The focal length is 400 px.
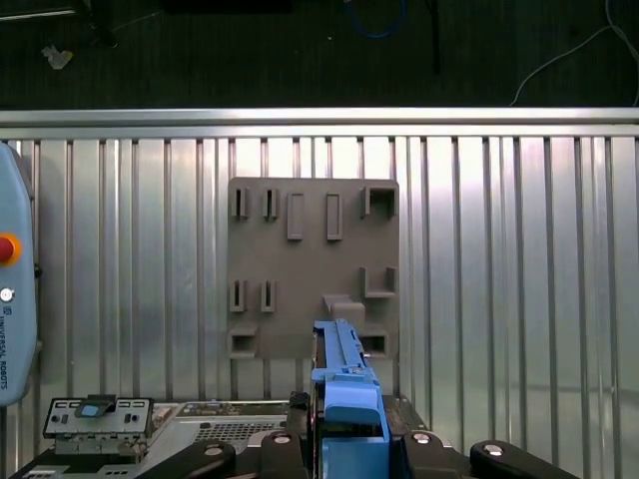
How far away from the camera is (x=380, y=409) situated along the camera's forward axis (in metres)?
0.125

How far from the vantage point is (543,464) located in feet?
0.317

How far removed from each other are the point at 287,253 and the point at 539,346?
13.31 inches

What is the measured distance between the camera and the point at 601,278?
498mm

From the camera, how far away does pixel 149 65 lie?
129.6cm

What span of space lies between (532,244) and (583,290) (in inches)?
3.49

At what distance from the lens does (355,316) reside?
0.340 metres

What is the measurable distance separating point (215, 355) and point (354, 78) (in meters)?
1.110

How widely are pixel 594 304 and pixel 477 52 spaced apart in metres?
1.121

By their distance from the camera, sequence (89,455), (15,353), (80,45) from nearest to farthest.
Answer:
1. (89,455)
2. (15,353)
3. (80,45)

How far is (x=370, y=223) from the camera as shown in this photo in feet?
1.568

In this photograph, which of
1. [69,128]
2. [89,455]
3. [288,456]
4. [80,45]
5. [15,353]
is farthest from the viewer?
[80,45]

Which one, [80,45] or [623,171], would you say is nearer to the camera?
[623,171]

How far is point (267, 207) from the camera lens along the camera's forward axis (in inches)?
18.17

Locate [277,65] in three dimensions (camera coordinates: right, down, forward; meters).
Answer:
(-0.143, -0.597, 1.308)

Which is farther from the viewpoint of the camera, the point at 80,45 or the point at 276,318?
the point at 80,45

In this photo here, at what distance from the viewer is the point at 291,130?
0.486 meters

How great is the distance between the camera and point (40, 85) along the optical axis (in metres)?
1.280

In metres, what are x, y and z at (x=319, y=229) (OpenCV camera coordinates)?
(0.000, -0.019, 0.474)

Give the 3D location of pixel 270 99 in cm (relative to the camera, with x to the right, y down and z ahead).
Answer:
(-16.5, -48.2, 130.7)

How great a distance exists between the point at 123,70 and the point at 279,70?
514 mm

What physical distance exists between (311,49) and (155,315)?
1.127 metres

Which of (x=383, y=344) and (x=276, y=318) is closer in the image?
(x=383, y=344)
